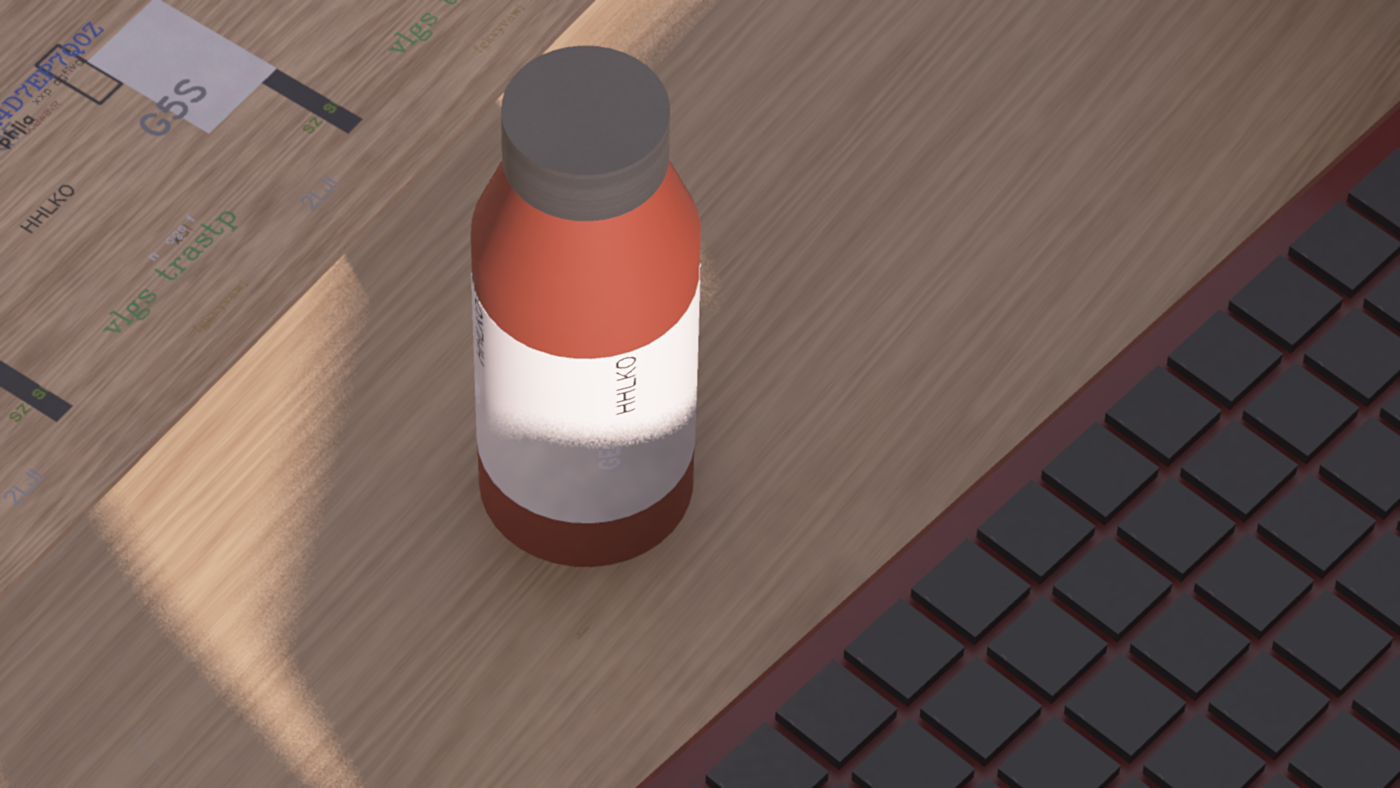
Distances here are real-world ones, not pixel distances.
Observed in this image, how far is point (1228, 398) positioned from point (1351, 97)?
0.324 ft

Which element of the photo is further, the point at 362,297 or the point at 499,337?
the point at 362,297

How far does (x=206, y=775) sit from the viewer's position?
89.0 cm

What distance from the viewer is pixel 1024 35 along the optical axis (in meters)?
1.00

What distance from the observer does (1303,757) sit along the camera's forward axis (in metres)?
0.88

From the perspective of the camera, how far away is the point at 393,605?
914 millimetres

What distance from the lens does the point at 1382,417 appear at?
36.50 inches

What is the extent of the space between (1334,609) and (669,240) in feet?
0.48

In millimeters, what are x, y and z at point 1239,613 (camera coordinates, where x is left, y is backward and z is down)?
(-101, -896, 41)

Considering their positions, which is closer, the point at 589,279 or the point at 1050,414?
the point at 589,279

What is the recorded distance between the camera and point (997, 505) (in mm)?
913

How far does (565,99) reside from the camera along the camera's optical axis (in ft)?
2.77

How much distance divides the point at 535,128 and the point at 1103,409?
5.81 inches

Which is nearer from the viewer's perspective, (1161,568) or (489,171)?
(1161,568)

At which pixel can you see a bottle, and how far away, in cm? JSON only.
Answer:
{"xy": [585, 314], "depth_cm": 85.7}

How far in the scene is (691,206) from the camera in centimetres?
86.8

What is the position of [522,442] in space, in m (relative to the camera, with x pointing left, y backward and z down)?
(0.033, -0.893, 0.009)

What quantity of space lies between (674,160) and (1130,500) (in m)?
0.13
